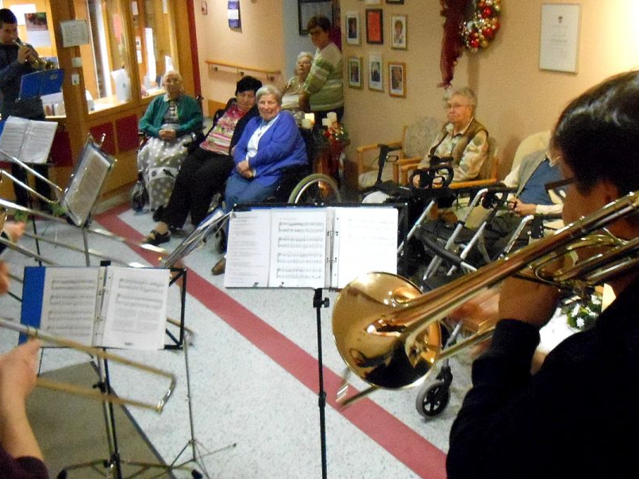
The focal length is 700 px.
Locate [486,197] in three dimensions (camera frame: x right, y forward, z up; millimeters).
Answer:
(905, 3850, 231)

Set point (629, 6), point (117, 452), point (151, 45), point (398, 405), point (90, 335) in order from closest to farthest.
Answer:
point (90, 335)
point (117, 452)
point (398, 405)
point (629, 6)
point (151, 45)

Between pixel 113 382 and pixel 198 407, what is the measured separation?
0.52 m

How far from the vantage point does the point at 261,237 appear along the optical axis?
7.63ft

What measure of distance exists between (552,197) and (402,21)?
226 cm

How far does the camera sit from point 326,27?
240 inches

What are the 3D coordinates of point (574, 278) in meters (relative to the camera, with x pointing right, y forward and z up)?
(0.40, 1.13, -0.06)

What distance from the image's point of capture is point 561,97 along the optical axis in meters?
4.37

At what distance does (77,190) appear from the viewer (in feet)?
10.4

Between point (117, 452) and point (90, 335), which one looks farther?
point (117, 452)

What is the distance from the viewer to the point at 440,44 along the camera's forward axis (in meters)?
5.17

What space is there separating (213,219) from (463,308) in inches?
35.8

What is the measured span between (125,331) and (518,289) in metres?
1.35

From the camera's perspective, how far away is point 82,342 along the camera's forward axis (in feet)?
6.86

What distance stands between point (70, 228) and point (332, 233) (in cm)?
381

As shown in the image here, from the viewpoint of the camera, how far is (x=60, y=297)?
214 centimetres

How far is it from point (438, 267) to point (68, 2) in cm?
374

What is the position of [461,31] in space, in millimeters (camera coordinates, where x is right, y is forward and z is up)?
(981, 4885, 1443)

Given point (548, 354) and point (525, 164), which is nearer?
point (548, 354)

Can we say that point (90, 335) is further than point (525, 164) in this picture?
No

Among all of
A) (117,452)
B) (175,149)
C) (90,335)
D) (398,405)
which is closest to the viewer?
(90,335)

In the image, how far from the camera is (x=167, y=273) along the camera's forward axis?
213 centimetres

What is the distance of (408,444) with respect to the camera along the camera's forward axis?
9.32 feet
